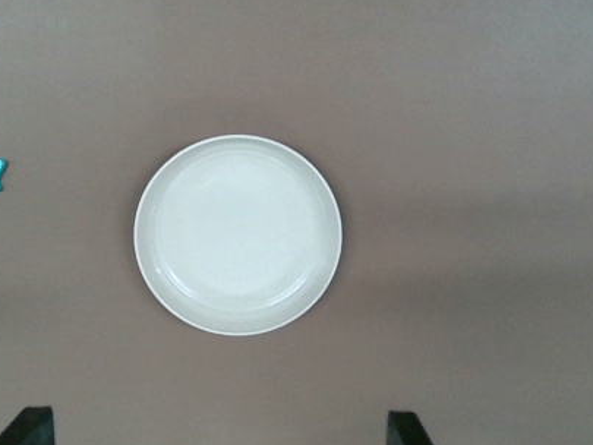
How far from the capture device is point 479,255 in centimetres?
58.7

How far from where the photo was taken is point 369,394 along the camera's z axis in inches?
24.18

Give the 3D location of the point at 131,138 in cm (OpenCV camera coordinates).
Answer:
(-15.8, -8.0, 53.0)

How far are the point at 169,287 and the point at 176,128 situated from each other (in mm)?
156

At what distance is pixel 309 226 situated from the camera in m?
0.558

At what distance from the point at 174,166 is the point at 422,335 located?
0.309m

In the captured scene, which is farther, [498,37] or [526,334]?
[526,334]

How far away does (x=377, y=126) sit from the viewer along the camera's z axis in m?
0.548

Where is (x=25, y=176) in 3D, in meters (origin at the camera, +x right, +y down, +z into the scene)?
(-0.261, -0.045, 0.530)

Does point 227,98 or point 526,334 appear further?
point 526,334

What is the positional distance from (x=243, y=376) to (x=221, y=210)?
0.600ft

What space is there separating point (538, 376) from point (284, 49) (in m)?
0.436

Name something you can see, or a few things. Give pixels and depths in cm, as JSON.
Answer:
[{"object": "empty beige plate", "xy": [237, 236], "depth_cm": 55.8}]

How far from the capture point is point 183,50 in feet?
1.692

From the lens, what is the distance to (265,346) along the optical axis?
592 millimetres

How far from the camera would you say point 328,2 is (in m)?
0.517

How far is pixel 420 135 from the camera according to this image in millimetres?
553

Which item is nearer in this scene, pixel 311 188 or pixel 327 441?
pixel 311 188
